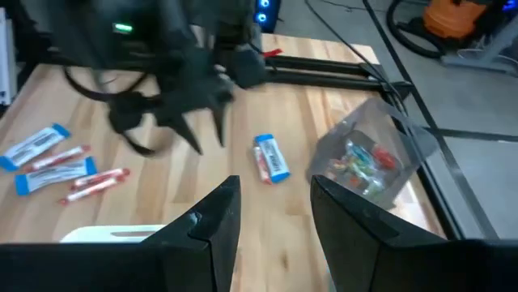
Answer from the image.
What advance is still needed to bring the fingertips level with the blue-and-white packet located at (272, 156) in centimetres? A rough figure will do.
Around 32 cm
